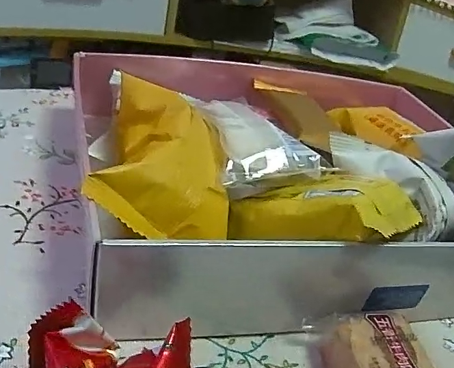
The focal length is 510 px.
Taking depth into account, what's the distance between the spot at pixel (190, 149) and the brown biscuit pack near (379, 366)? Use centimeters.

11.2

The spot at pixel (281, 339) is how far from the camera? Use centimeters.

19.9

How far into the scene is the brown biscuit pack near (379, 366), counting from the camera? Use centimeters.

17.1

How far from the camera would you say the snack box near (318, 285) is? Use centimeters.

18.9

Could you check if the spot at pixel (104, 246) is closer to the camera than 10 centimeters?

no

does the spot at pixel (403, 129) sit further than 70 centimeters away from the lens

no

